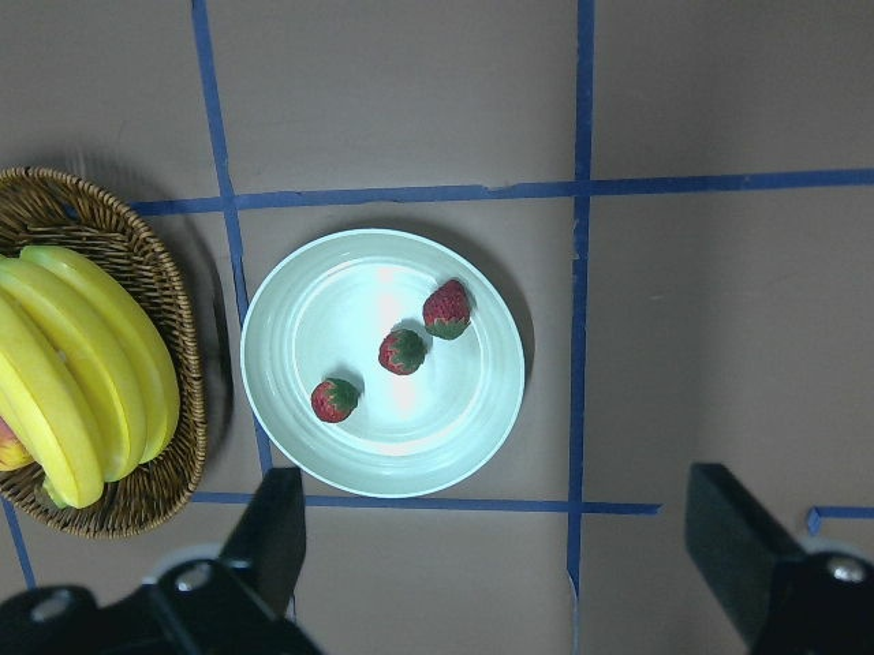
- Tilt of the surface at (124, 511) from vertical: 48 deg
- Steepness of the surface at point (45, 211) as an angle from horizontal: 35 deg
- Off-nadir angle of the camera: 20 deg
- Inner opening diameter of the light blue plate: 0.189 metres
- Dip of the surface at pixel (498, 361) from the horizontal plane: 24 deg
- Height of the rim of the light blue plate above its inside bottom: 0.021 metres
